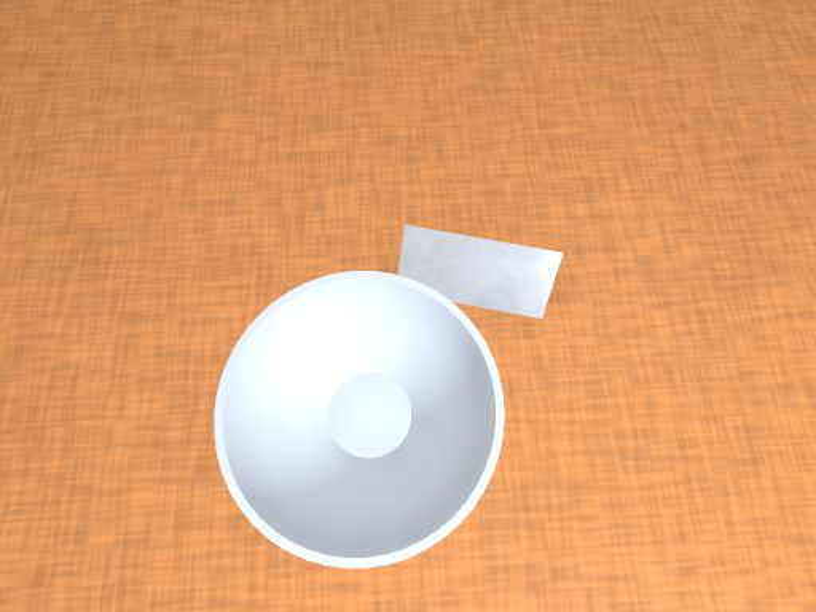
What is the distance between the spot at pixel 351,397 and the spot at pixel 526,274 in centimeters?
14.7
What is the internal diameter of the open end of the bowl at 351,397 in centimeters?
14.2
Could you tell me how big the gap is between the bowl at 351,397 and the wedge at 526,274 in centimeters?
4.2
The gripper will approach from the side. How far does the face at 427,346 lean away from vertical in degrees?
37
